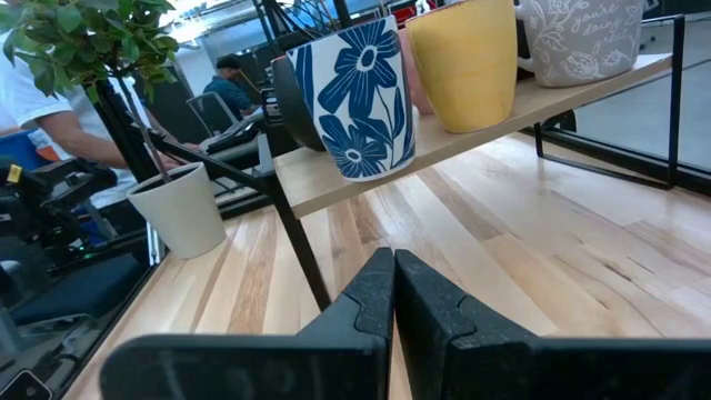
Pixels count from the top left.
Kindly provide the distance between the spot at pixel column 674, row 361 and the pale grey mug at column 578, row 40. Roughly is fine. 0.38 metres.
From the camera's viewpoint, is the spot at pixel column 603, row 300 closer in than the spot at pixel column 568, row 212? Yes.
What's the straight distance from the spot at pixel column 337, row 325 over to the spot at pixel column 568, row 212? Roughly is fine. 0.44 metres.
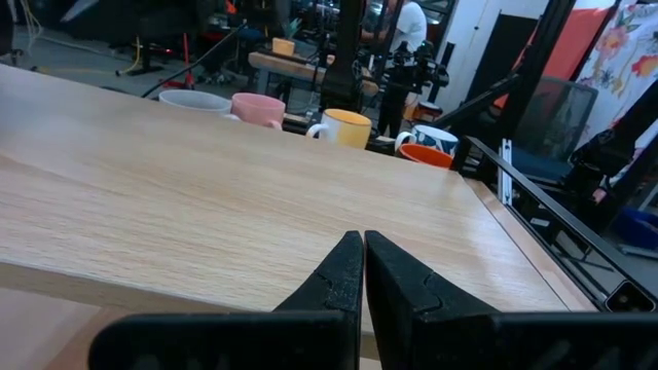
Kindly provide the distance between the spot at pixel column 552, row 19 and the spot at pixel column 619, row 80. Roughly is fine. 2.71 metres.
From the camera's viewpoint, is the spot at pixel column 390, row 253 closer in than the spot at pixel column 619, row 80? Yes.
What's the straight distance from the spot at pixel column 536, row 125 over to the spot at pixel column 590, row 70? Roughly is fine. 0.65 metres.
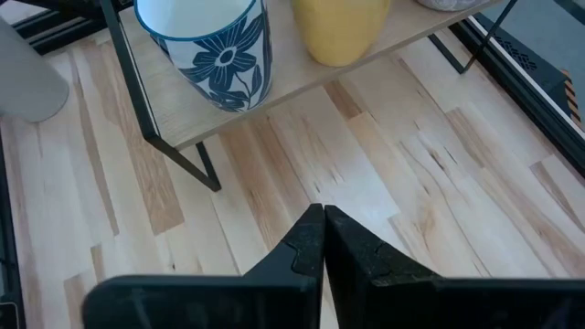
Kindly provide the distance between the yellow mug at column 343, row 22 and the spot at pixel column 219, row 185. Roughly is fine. 0.27 metres.
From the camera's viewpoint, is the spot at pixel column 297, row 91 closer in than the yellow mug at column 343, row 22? No.
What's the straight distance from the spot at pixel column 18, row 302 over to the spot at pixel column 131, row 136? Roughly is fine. 0.26 metres.
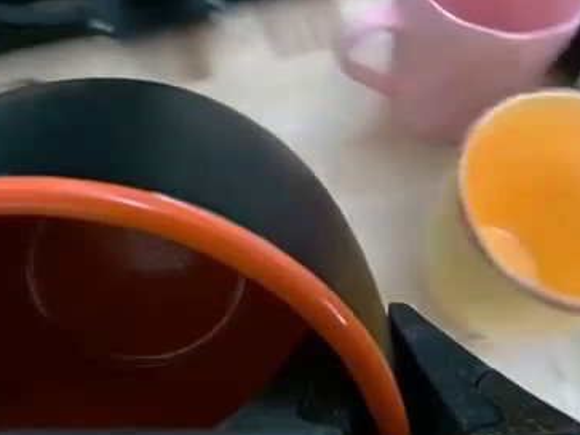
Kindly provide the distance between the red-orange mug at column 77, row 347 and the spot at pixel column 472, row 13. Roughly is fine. 0.29 metres.
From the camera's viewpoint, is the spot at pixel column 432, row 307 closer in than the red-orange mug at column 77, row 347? No.
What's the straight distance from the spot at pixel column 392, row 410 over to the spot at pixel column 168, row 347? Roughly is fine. 0.09 metres.
